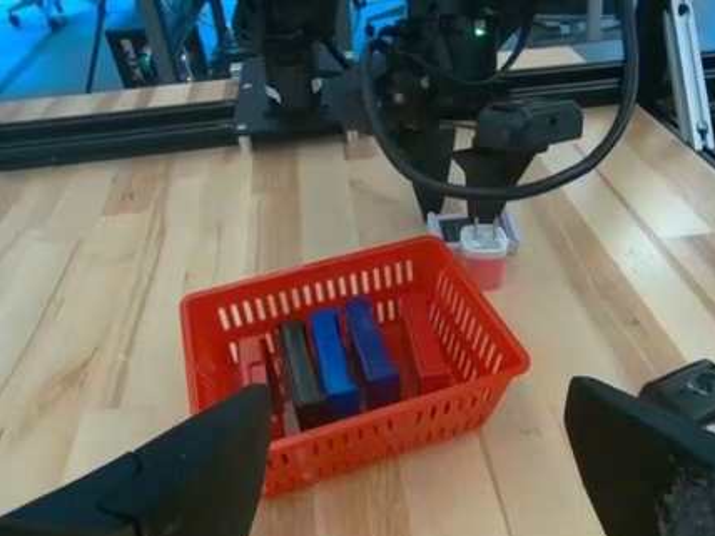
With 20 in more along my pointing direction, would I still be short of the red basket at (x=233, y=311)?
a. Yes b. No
b
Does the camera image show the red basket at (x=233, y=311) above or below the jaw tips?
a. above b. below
a
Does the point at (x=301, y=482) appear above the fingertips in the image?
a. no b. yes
a
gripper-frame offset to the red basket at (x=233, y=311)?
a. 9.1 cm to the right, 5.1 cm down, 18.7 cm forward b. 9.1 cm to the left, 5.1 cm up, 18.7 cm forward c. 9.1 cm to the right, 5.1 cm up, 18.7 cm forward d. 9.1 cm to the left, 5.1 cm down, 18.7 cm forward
d
